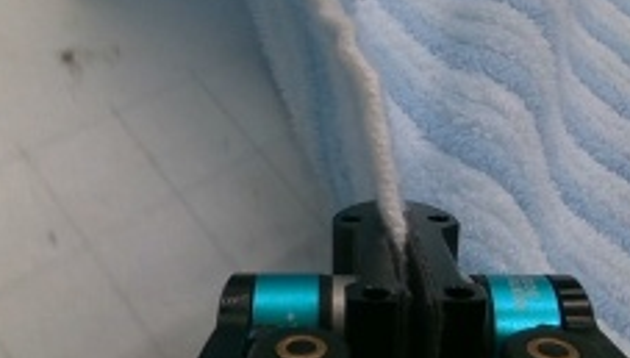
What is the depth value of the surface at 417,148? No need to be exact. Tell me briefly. Around 13cm.
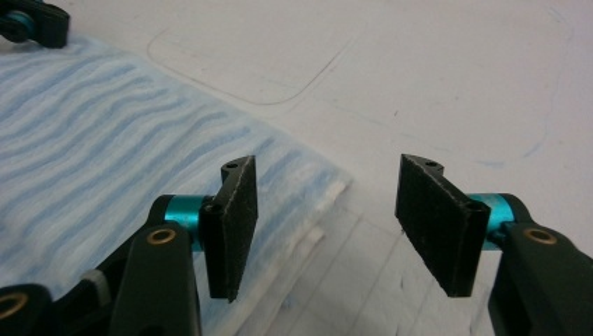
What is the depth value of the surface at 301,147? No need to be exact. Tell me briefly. Around 17cm.
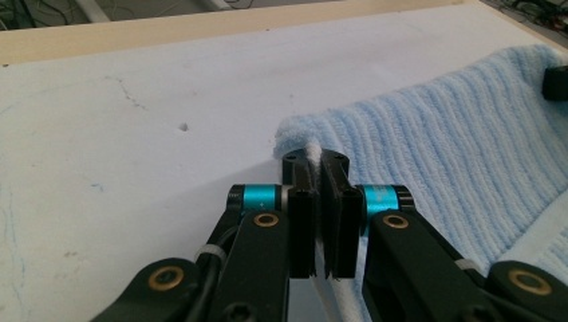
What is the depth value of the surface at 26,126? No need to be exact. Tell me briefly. Around 16cm.
